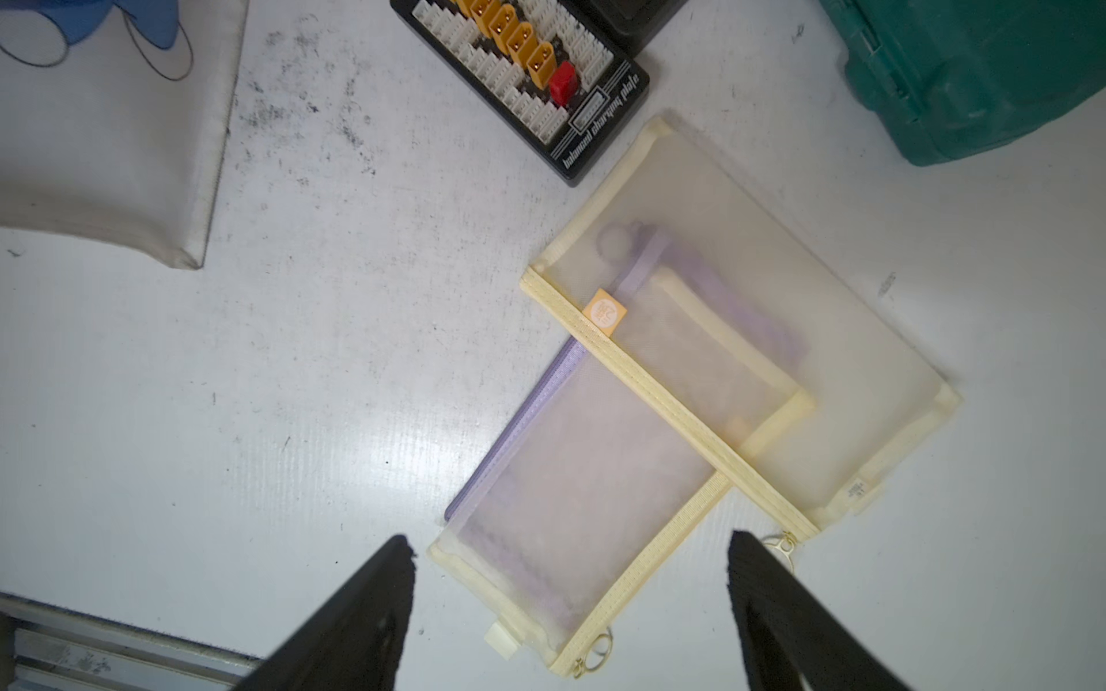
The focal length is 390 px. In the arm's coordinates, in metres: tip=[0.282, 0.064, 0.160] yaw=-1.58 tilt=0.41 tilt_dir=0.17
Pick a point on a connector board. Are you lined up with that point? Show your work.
Connector board: pixel (504, 44)
Spot straight below the gripper: (582, 409)
Offset right in the picture ~ -0.044 m
Offset up in the picture ~ 0.196 m
Picture right, in the arm's axes = (cos(yaw), sin(yaw)) = (cos(-1.58), sin(-1.58)) = (-0.009, -1.000)
Picture up, in the arm's axes = (-sin(yaw), cos(yaw)) = (1.000, -0.009)
Move = offset right * picture right + offset up * picture up = -0.044 * (-0.009, -1.000) + 0.196 * (1.000, -0.009) = (0.196, 0.042) m
Target = tip + move = (0.282, 0.064) + (0.196, 0.042) = (0.478, 0.106) m
Distance to move = sqrt(0.196**2 + 0.042**2) = 0.200 m
Lined up (within 0.02 m)? 0.200 >= 0.02, so no
